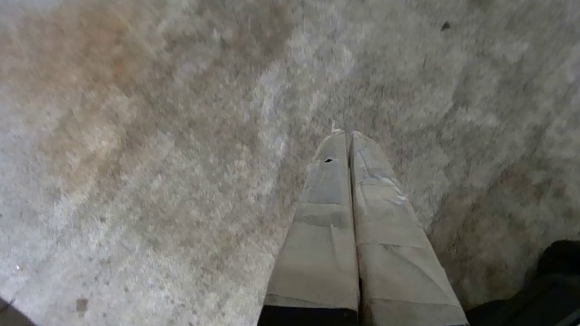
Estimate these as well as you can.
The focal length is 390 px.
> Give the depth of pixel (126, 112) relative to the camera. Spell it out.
Five hundred eighty millimetres
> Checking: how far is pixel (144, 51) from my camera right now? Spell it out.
Five hundred seventy-one millimetres
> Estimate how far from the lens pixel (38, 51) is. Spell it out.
Five hundred eighty-seven millimetres
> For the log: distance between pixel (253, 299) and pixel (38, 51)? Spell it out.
Four hundred eighty-eight millimetres
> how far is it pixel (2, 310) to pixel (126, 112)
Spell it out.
Three hundred sixty-nine millimetres
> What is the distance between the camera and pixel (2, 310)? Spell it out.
Six hundred eighteen millimetres
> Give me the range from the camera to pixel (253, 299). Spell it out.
Five hundred seventy-eight millimetres
